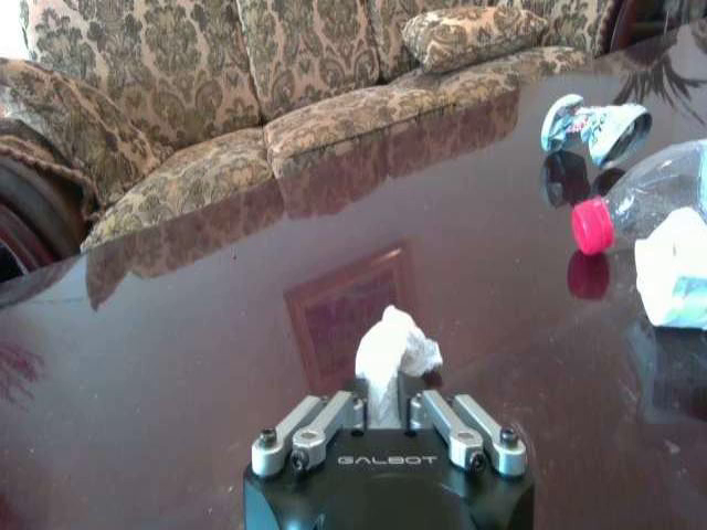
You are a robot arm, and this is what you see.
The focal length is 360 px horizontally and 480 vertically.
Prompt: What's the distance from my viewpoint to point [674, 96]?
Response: 0.514 m.

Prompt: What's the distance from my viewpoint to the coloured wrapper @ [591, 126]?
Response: 0.413 m.

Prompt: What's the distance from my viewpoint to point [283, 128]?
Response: 1.196 m.

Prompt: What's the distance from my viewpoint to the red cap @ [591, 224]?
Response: 0.292 m.

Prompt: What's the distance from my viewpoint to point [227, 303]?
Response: 0.363 m.

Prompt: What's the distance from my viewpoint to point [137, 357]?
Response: 0.329 m.

